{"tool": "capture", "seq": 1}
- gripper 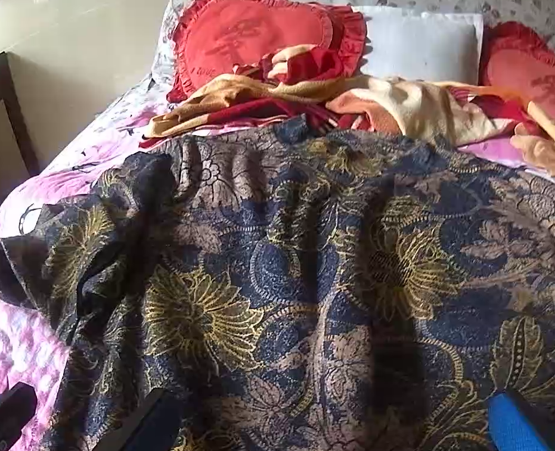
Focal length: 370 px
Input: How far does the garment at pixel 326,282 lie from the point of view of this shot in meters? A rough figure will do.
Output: 0.24 meters
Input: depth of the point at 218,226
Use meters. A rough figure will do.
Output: 0.29 meters
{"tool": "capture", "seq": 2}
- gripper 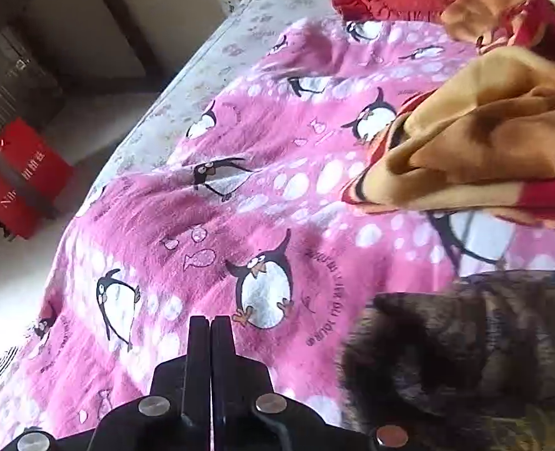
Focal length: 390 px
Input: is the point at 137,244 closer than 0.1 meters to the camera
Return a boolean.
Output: false
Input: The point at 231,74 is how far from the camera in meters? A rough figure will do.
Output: 0.46 meters
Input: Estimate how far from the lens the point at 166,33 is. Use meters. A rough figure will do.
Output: 1.35 meters
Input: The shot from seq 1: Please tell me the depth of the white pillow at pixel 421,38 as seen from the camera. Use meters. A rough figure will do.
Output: 0.65 meters
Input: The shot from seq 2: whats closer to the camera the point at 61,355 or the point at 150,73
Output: the point at 61,355
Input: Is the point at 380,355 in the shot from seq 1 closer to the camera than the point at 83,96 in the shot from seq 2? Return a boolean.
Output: true
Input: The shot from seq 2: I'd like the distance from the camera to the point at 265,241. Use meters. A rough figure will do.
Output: 0.23 meters
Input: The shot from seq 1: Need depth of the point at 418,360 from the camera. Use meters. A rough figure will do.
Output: 0.20 meters
